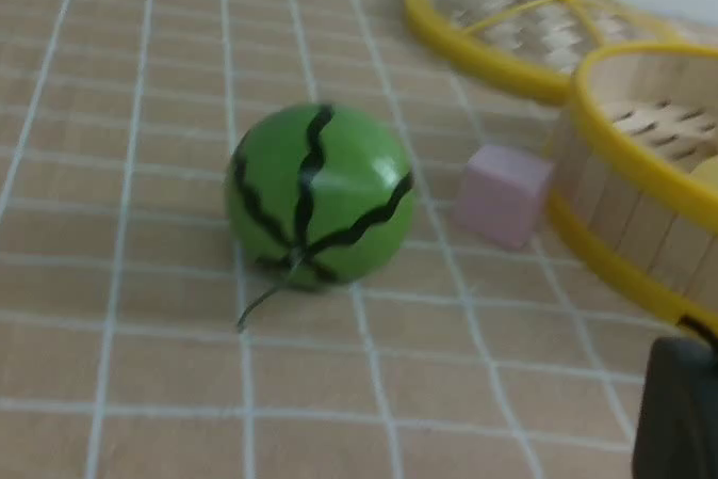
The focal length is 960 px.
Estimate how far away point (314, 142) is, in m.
0.351
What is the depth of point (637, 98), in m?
0.566
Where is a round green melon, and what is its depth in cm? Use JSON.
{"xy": [319, 169], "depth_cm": 34.7}
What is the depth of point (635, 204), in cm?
42.5
